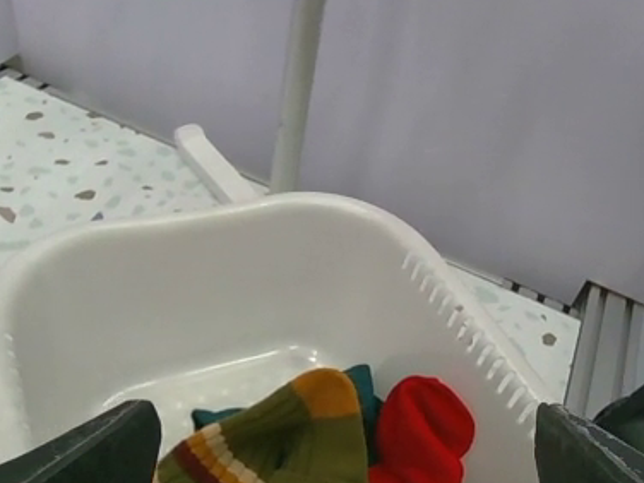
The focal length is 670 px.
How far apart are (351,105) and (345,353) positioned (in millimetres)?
281

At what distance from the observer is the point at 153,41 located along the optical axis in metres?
0.775

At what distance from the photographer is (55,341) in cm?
43.1

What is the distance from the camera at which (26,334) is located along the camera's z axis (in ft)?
1.289

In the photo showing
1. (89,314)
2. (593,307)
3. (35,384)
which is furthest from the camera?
(593,307)

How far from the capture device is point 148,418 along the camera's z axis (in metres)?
0.142

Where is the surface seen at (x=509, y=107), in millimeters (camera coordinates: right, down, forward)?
(179, -127, 635)

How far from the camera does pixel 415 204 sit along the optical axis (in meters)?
0.740

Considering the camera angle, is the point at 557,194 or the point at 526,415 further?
the point at 557,194

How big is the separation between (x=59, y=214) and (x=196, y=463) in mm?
355

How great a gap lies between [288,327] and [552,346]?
0.266 m

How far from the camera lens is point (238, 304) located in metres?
0.524

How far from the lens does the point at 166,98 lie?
80.7 cm

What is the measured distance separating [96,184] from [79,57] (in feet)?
0.698

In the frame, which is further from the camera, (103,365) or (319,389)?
(103,365)

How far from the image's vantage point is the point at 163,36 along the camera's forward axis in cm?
76.4

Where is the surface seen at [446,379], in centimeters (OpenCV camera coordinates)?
(8.6, 9.6, 45.1)

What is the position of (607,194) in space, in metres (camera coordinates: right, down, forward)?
(0.280, -0.046, 0.639)

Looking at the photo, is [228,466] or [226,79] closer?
[228,466]

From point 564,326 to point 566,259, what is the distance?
79 millimetres

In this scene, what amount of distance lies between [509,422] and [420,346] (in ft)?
0.310

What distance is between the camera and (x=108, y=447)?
0.396 feet

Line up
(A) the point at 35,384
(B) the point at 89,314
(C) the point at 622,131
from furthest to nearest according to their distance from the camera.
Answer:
(C) the point at 622,131
(B) the point at 89,314
(A) the point at 35,384
